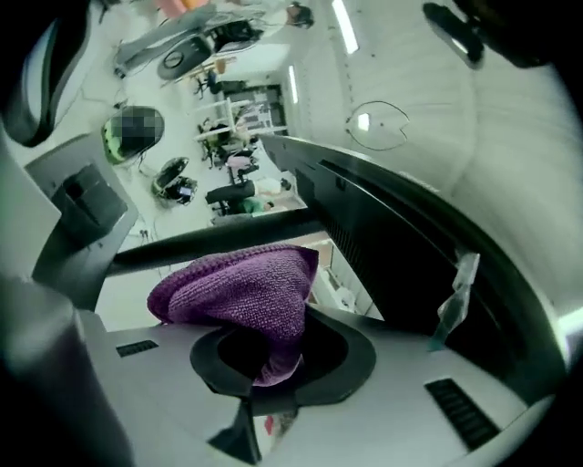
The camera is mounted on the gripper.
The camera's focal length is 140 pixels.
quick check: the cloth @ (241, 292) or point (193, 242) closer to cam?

the cloth @ (241, 292)

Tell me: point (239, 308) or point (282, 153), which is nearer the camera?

point (239, 308)

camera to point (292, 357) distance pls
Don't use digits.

three inches

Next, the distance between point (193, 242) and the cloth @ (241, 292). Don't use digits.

seven inches

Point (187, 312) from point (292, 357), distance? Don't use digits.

three inches

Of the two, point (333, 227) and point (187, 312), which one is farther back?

point (333, 227)

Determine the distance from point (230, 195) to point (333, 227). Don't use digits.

one hundred inches

